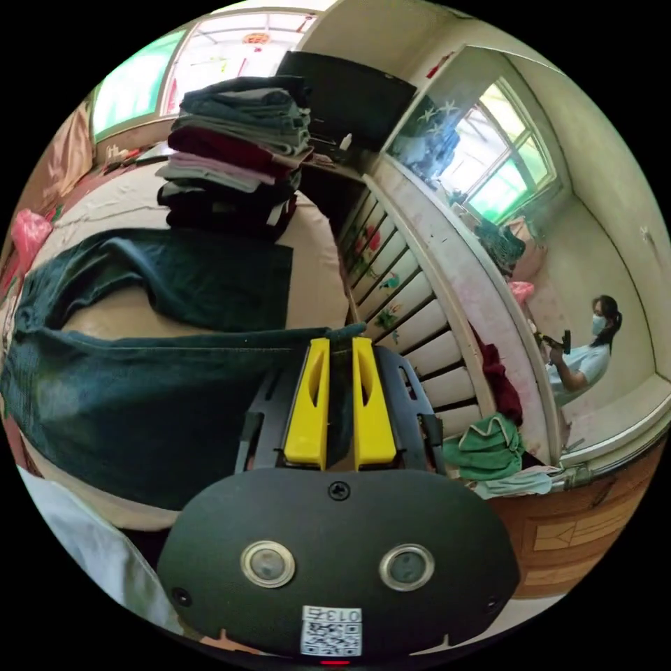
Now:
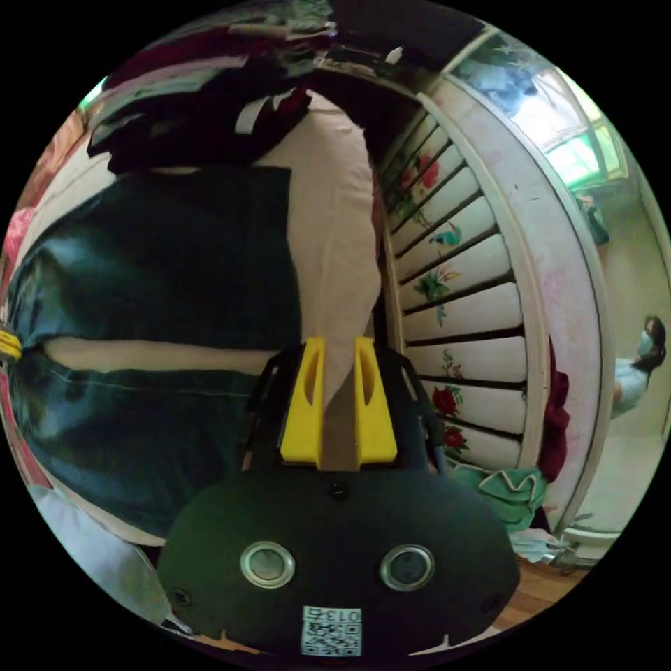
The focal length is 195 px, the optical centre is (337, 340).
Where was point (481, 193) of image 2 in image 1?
[408, 247]
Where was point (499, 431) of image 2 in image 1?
[459, 402]
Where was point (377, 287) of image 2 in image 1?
[346, 306]
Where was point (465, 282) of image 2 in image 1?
[407, 309]
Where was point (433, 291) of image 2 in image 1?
[387, 322]
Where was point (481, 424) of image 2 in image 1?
[445, 403]
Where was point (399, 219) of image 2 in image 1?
[356, 276]
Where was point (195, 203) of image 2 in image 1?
[246, 261]
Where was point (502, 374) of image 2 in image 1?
[445, 360]
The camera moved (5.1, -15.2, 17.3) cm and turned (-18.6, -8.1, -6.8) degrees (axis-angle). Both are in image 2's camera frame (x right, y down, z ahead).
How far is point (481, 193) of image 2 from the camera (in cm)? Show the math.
Match in image 1: (408, 247)
Lens distortion: too large to triangulate
Depth by eye: about 34.2 cm
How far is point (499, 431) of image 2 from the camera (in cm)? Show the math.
Match in image 1: (459, 402)
Lens distortion: too large to triangulate
Depth by eye: about 35.9 cm
